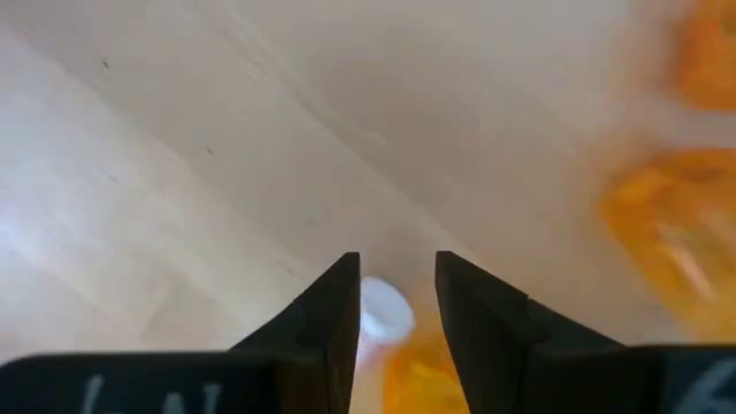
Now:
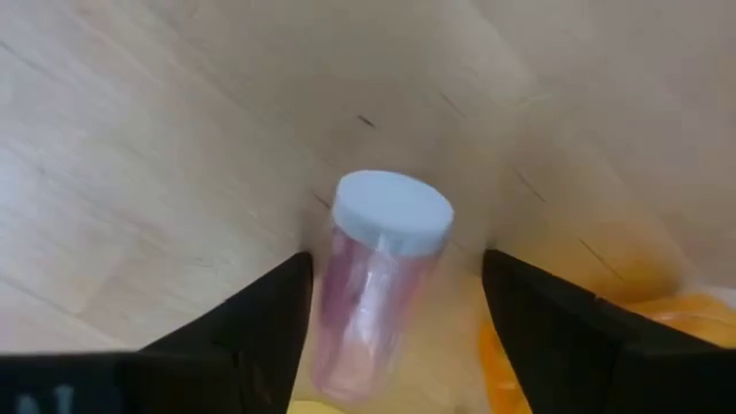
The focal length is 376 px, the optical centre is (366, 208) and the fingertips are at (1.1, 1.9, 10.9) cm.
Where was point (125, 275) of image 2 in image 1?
[170, 311]
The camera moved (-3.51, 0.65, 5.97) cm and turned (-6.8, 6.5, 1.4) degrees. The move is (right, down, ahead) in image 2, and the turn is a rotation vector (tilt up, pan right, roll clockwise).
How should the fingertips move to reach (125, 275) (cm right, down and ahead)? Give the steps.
In image 1: (170, 311)
Lens distortion: small, but the point shifts too little to triangulate reliably
Depth by eye ≈ 10.1 cm
Right of the camera = (x - centre x) * depth / focal length = (125 - 366) * 10.1 / 376 = -6.5 cm
Down from the camera = (y - centre y) * depth / focal length = (275 - 208) * 10.1 / 376 = 1.8 cm
From the fingertips = (right, down, depth) - fingertips = (-6.5, 1.8, 10.1) - (1.1, 1.9, 10.9) = (-7.6, -0.1, -0.8) cm
Would closing now pinch that exact spot? no
